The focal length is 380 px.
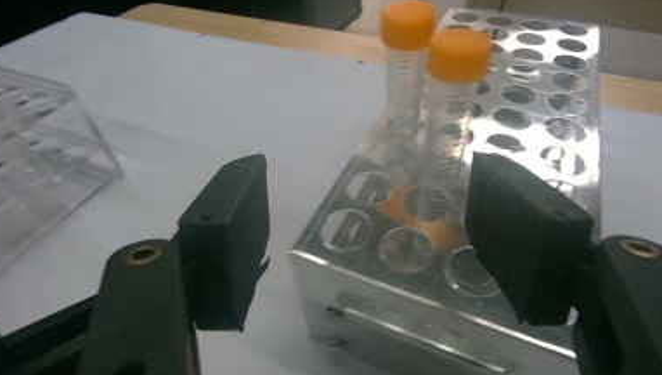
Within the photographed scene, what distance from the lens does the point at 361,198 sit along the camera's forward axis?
0.151 m

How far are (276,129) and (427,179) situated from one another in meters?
0.180

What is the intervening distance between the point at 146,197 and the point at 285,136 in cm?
11.0

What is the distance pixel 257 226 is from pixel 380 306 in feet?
0.215

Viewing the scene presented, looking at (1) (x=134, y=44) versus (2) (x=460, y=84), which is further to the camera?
(1) (x=134, y=44)

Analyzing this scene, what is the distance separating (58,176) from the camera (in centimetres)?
23.9

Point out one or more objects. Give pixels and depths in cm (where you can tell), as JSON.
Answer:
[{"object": "clear rack", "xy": [26, 141]}, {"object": "metal rack", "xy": [408, 323], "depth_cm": 13.7}]

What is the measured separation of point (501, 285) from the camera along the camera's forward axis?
8.8 cm

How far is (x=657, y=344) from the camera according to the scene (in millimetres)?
49

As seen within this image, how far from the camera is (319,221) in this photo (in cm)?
14.5

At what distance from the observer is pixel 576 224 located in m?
0.070

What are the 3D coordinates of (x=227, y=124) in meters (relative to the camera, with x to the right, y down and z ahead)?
(-0.086, -0.053, 0.317)

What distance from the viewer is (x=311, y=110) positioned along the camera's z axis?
0.325 meters

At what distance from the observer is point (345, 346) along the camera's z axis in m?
0.178

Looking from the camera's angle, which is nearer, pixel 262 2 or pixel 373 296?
pixel 373 296

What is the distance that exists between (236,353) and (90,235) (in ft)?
0.427

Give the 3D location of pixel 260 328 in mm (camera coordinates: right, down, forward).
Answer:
(-36, 72, 193)

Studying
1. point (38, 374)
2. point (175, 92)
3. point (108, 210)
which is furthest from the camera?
point (175, 92)
